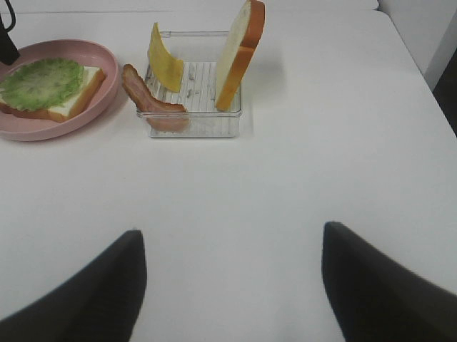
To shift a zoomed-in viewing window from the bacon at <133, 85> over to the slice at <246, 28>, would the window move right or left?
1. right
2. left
1
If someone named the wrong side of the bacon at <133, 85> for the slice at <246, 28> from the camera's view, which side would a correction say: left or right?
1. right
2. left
1
